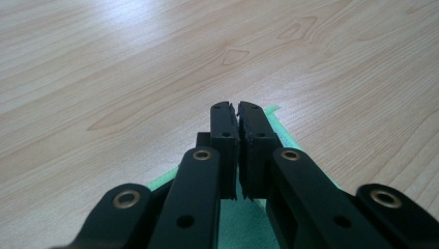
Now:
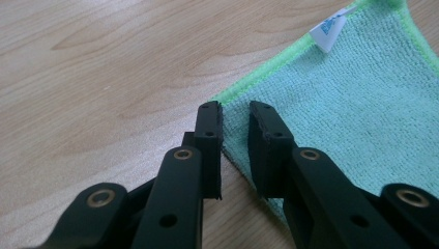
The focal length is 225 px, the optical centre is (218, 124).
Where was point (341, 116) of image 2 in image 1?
hidden
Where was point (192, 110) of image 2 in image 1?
hidden
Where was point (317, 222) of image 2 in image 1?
on the gripper
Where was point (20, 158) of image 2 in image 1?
[59, 212]
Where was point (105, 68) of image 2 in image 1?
[122, 146]
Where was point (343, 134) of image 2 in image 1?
hidden
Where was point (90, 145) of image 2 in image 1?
hidden
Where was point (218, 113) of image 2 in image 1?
on the gripper
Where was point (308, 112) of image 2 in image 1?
hidden
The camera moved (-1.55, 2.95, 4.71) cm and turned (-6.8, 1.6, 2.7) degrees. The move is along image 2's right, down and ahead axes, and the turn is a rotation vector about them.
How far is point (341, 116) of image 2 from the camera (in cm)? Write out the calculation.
Same point in image 1: hidden, so can't triangulate
Estimated depth ≈ 10.8 cm
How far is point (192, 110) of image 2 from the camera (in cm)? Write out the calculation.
Same point in image 1: hidden, so can't triangulate
Estimated depth ≈ 11.6 cm
